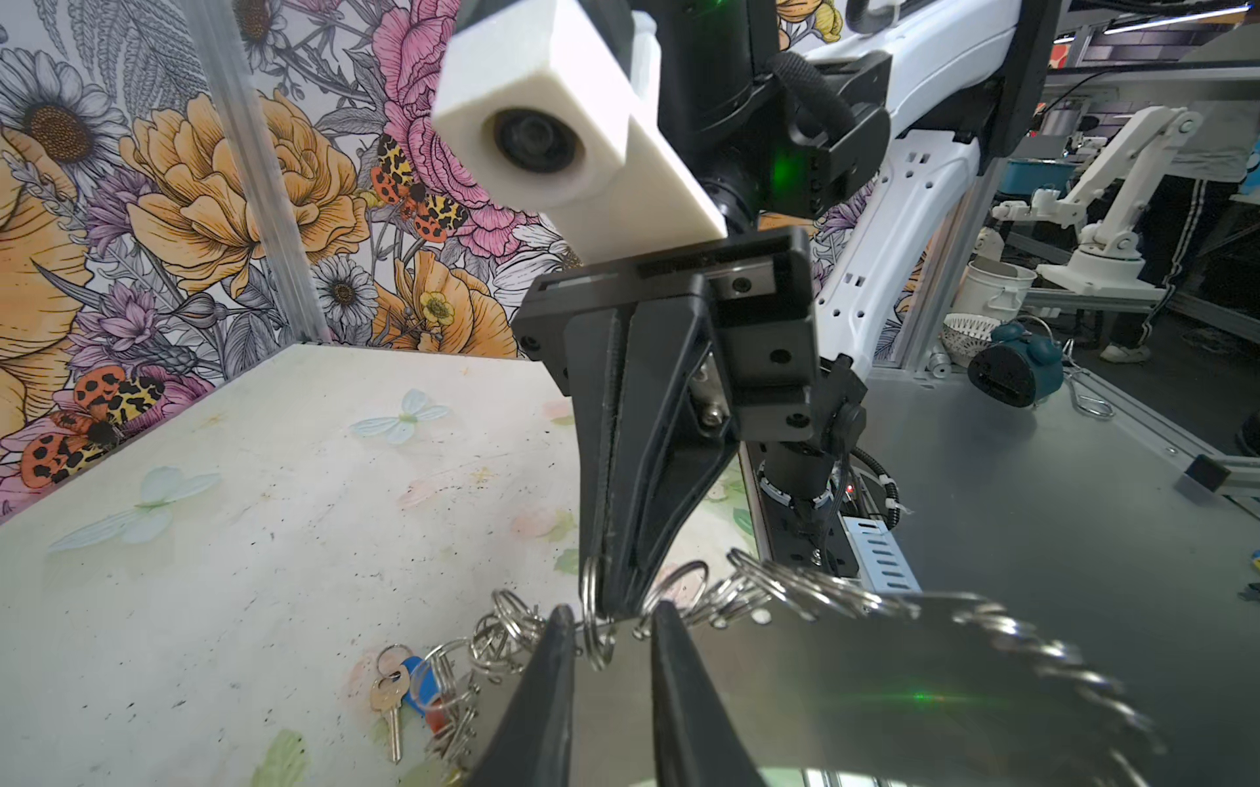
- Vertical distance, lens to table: 12.8 in.
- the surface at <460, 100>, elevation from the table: 12.8 in.
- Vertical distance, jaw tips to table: 9.2 in.
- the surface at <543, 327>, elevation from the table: 10.4 in.
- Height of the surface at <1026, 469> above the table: 0.0 in.
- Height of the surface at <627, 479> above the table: 9.8 in.
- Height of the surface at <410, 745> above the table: 0.0 in.
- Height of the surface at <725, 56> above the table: 13.4 in.
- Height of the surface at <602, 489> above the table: 9.6 in.
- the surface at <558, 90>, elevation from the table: 12.9 in.
